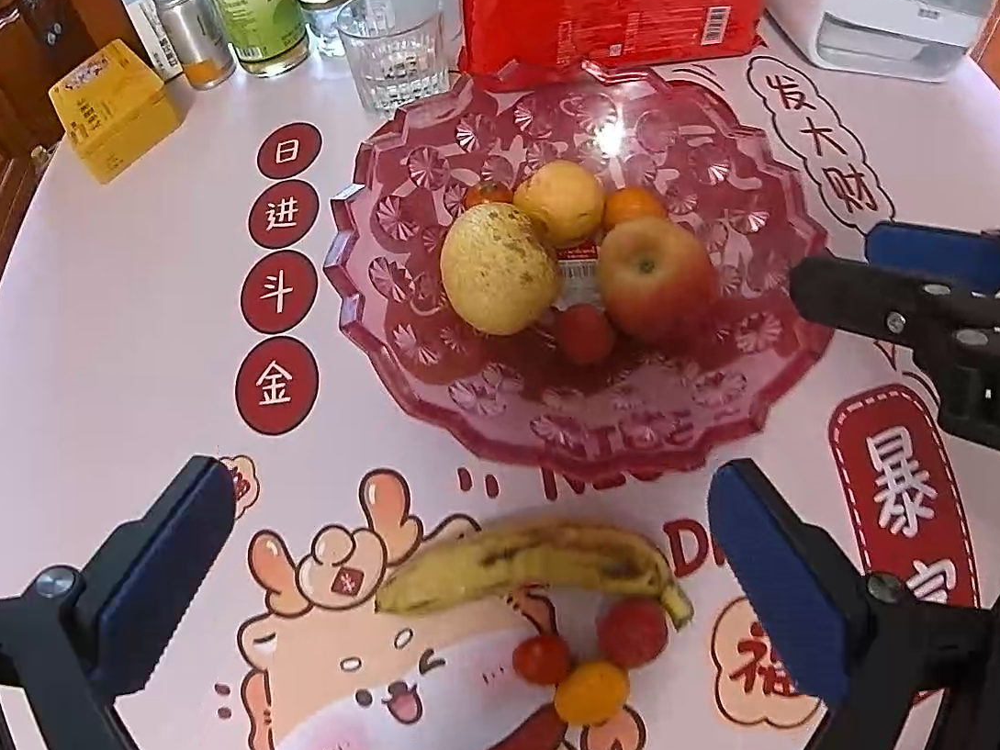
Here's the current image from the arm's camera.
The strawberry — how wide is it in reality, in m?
~0.029 metres.
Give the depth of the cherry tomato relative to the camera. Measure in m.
~0.218 metres.
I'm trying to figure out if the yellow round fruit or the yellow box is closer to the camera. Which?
The yellow round fruit.
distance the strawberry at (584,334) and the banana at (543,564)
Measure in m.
~0.118 metres.
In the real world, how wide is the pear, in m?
~0.056 metres.
